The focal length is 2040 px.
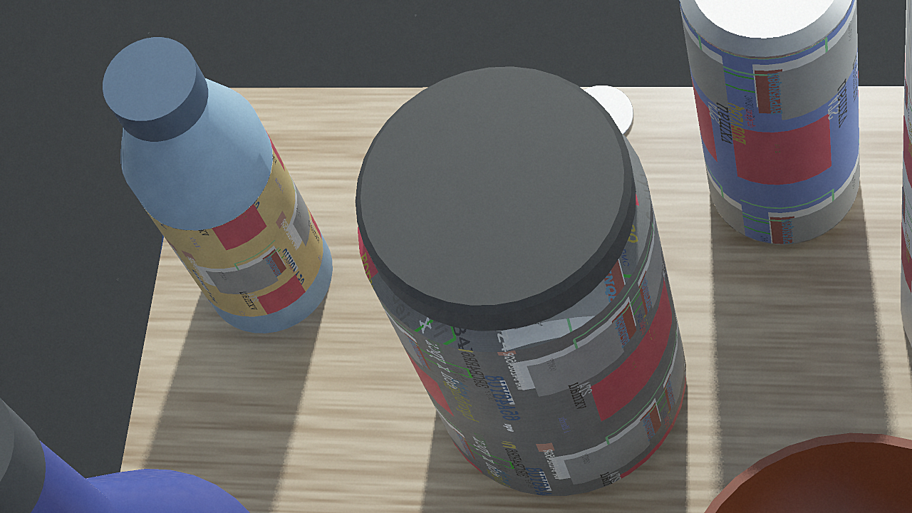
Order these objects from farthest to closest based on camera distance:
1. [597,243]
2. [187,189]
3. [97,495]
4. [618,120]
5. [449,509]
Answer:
[618,120] → [449,509] → [187,189] → [597,243] → [97,495]

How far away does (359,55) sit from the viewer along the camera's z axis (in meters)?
1.709

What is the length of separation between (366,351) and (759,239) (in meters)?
0.145

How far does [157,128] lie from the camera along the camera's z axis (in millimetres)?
624

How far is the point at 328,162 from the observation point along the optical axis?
30.19 inches

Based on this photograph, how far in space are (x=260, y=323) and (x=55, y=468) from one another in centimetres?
31.2

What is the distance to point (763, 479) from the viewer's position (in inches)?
25.60

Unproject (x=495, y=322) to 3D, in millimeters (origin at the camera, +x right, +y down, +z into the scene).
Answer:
(11, 18, 567)

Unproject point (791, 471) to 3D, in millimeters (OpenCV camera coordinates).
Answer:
(108, 69, 653)

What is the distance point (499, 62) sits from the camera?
66.15 inches

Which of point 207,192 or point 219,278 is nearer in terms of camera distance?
point 207,192

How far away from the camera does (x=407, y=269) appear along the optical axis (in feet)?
1.874

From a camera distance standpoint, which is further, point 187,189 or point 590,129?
point 187,189

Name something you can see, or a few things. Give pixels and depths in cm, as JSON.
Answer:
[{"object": "jar", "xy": [525, 277], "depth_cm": 56.3}]

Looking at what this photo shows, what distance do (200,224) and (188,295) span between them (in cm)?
9.5

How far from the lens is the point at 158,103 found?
2.040 feet

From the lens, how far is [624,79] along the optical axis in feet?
5.417

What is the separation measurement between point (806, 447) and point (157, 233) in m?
1.084
